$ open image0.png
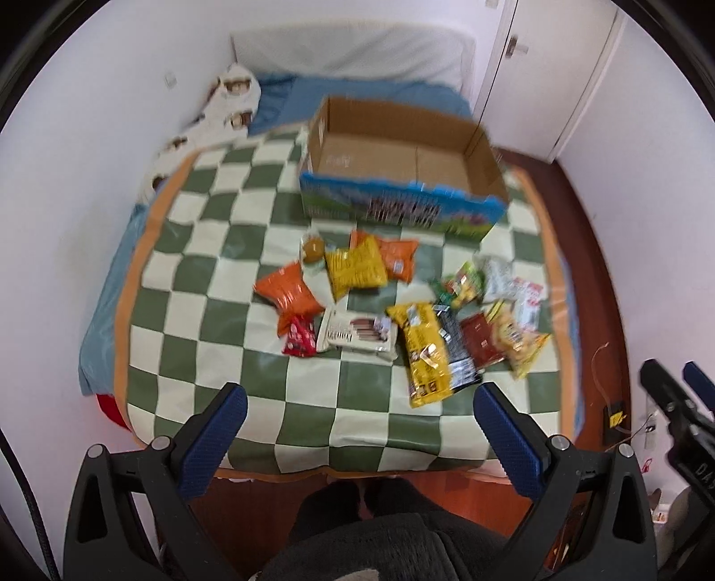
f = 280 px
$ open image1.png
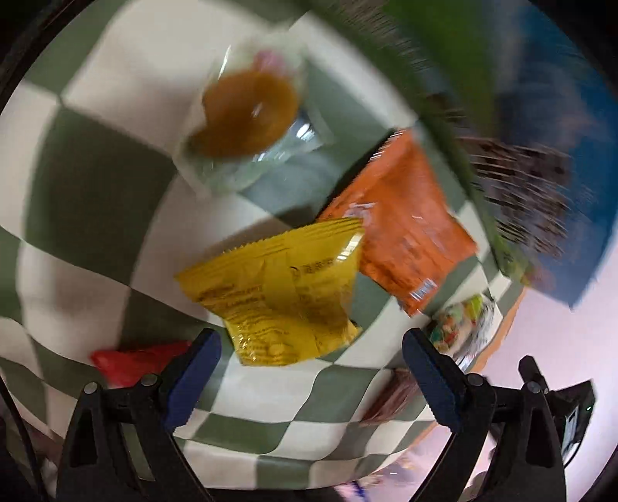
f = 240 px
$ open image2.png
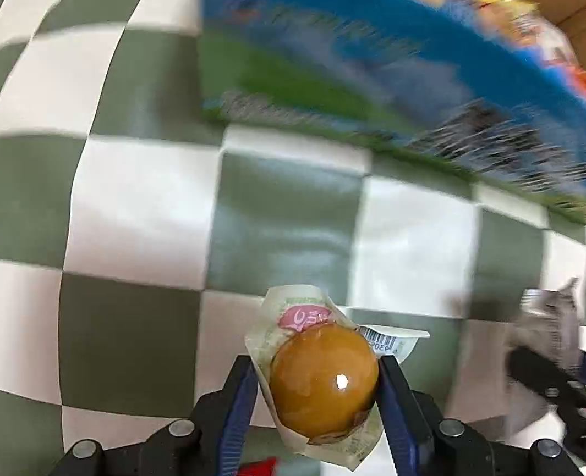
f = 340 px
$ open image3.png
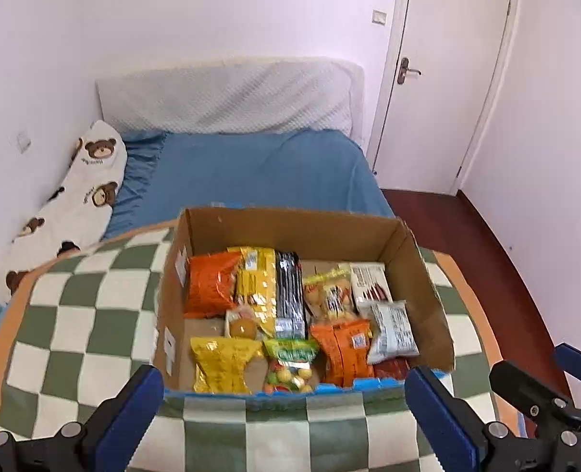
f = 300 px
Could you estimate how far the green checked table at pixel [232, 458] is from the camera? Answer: 26.7 cm
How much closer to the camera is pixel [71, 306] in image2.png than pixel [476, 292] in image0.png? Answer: 28.2 cm
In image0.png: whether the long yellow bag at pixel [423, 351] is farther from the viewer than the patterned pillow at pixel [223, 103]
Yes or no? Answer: No
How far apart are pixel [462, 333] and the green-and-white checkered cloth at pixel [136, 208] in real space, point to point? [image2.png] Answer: 20.7 cm
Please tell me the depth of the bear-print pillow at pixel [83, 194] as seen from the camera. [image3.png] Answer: 101.7 cm
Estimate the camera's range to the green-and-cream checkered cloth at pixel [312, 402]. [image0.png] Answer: 37.1 cm
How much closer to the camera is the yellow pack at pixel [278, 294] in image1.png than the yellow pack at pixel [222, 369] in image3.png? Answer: 18.8 cm
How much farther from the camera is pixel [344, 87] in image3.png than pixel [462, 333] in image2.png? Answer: 132.2 cm
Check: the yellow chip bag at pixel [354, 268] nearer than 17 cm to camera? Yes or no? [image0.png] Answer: No
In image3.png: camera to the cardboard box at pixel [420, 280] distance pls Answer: 37.7 cm
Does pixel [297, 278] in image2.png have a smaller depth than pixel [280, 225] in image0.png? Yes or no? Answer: Yes
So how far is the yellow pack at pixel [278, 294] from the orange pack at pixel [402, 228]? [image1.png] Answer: 7.5 cm
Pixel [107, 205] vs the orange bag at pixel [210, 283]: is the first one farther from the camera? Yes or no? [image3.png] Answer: Yes
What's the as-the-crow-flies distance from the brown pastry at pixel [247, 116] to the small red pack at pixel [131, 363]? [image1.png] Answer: 13.2 cm
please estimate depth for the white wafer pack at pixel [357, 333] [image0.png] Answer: 40.3 cm
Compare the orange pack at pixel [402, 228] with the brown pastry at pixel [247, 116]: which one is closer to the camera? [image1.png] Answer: The brown pastry
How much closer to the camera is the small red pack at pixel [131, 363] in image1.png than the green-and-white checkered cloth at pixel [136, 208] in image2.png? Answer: 7.1 cm
